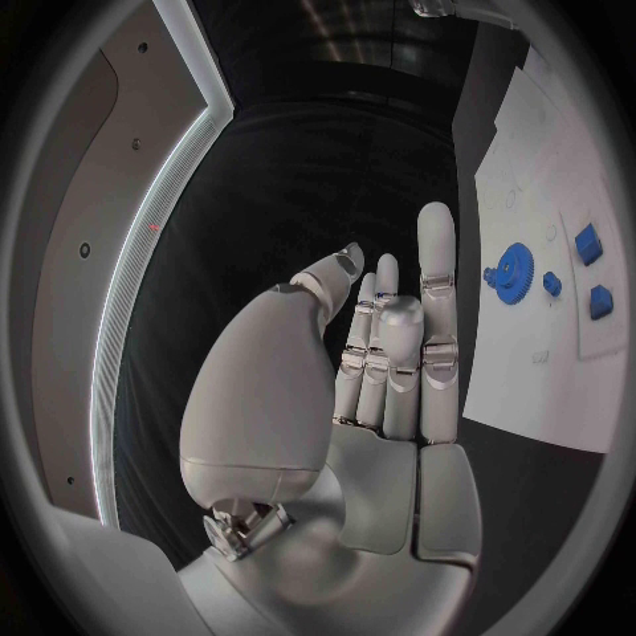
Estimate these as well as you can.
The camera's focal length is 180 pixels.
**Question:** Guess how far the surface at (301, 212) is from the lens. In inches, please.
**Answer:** 26 inches

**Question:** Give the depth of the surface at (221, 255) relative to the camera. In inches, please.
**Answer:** 28 inches

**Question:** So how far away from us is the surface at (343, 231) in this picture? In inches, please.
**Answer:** 23 inches

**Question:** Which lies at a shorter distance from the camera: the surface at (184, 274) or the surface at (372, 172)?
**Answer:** the surface at (372, 172)

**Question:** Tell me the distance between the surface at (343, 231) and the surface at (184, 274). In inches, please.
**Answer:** 32 inches

